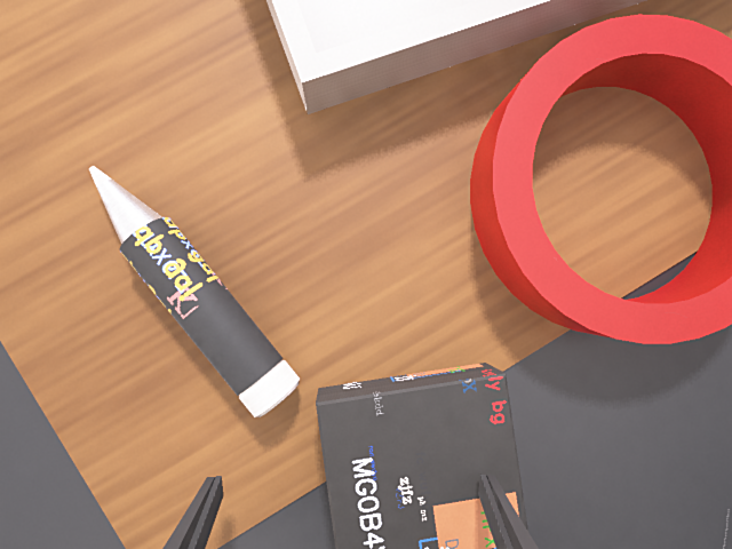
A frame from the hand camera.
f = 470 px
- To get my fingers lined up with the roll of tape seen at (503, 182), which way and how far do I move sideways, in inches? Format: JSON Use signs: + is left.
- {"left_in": -1.8}
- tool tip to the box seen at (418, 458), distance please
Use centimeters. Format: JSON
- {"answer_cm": 2.1}
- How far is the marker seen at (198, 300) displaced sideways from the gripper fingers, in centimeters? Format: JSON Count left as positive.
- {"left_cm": 4.5}
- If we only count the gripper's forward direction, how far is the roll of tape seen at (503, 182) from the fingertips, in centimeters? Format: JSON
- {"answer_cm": 2.9}
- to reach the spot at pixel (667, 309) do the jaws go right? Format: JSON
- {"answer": true}
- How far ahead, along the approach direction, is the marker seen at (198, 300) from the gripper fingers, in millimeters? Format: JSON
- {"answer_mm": 21}
